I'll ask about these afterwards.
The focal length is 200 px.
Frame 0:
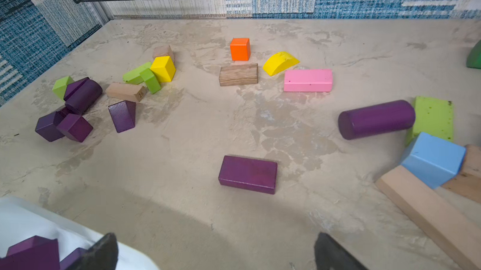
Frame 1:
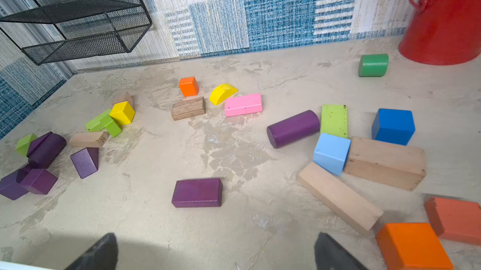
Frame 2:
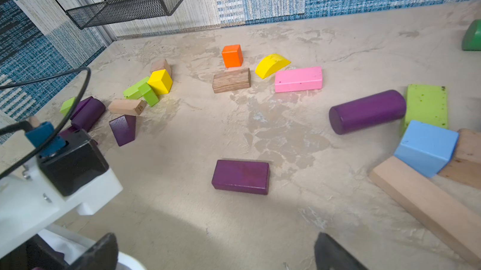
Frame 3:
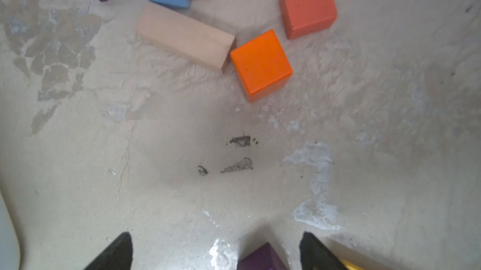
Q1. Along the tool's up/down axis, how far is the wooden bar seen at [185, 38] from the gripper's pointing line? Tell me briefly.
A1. Move 0.081 m up.

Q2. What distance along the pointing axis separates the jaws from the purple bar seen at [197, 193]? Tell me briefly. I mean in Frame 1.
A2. Approximately 0.125 m.

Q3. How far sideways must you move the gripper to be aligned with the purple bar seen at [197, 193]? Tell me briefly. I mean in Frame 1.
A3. Just about 0.025 m left.

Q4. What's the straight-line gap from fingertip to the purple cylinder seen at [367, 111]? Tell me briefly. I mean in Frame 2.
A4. I estimate 0.198 m.

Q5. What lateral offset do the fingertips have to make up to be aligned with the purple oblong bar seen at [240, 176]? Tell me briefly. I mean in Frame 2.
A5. About 0.024 m right.

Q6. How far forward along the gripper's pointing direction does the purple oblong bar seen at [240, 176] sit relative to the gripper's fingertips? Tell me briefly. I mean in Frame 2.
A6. 0.111 m from the fingertips.

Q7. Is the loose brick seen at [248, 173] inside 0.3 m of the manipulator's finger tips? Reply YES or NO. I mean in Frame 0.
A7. YES

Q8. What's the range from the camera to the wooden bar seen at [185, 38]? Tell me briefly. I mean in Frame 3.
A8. I'd estimate 0.149 m.

